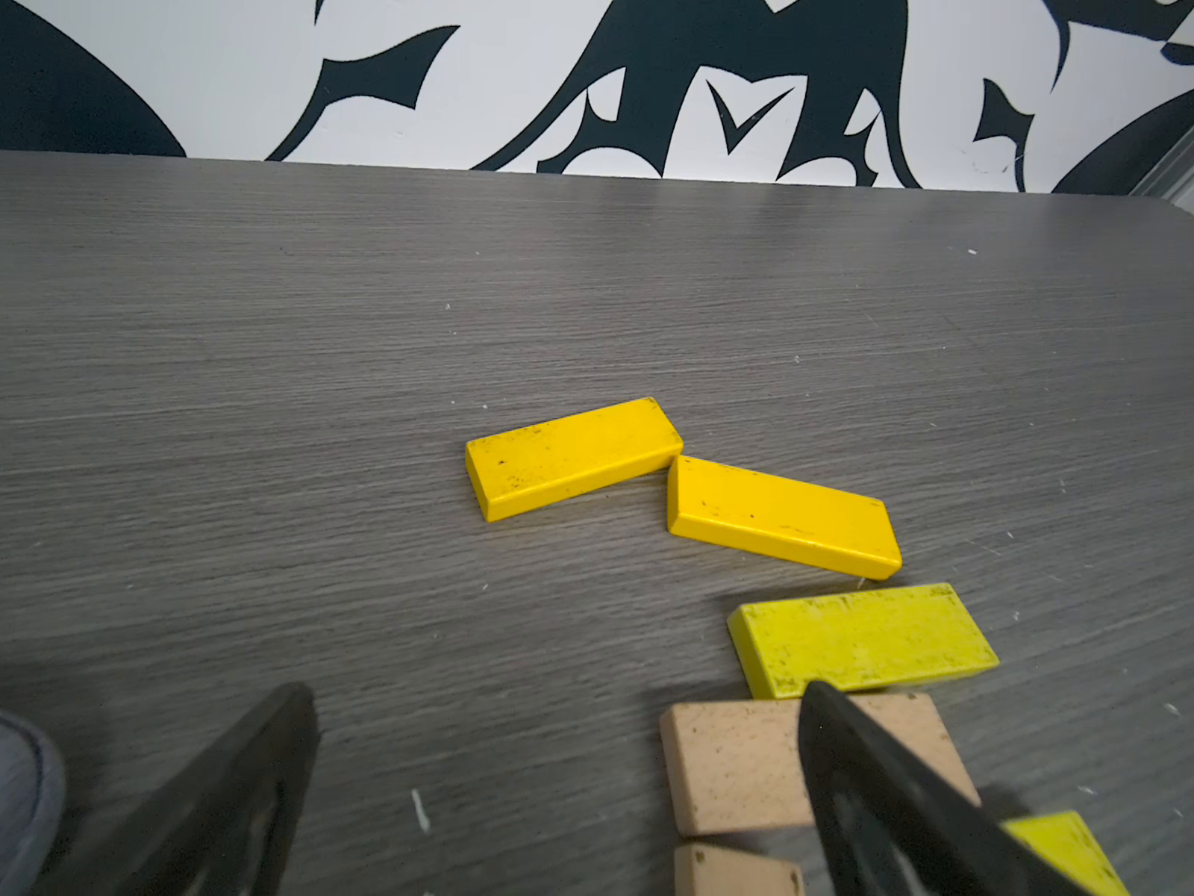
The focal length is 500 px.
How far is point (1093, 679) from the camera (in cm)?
19.0
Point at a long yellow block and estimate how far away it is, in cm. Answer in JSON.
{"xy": [751, 511], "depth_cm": 20.0}
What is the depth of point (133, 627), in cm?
15.7
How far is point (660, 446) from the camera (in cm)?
21.6
